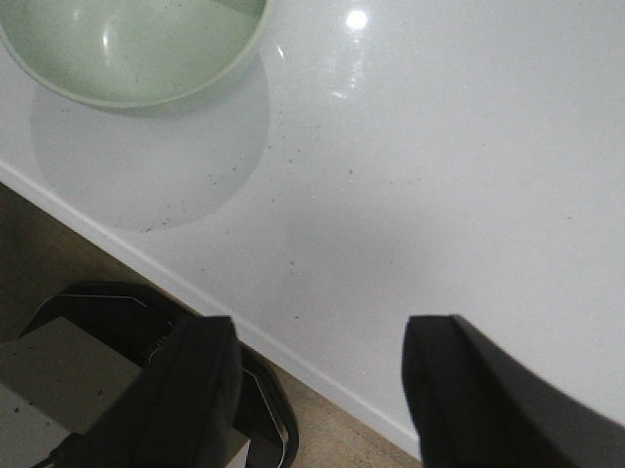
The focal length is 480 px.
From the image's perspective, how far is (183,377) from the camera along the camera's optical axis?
8.7 cm

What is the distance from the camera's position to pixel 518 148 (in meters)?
0.281

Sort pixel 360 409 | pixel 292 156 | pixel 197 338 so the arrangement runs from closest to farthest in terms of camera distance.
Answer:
pixel 197 338, pixel 360 409, pixel 292 156

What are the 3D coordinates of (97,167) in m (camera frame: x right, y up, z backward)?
(-0.122, 0.032, -0.278)

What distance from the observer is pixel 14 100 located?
0.936 ft

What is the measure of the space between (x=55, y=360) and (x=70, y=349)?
5.1 cm

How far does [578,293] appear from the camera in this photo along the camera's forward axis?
266mm

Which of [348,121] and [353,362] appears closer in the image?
[353,362]

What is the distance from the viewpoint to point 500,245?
0.271m

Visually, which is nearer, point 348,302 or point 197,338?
point 197,338

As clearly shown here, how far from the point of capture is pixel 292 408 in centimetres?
100.3

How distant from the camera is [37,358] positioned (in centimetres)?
72.3

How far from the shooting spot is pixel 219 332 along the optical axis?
101mm

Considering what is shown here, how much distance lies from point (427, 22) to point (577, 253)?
162mm

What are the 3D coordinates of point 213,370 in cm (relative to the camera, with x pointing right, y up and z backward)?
(-1.8, -2.7, -8.9)

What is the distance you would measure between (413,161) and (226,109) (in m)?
0.114

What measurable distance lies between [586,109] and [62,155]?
30.6 cm

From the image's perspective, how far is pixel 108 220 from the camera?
0.272 metres

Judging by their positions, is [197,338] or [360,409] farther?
[360,409]

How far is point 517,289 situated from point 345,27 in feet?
0.601

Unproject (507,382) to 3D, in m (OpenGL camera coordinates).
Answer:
(0.033, -0.027, -0.081)

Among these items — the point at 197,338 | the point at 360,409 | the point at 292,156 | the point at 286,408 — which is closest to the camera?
the point at 197,338

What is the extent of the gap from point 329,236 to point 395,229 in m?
0.037
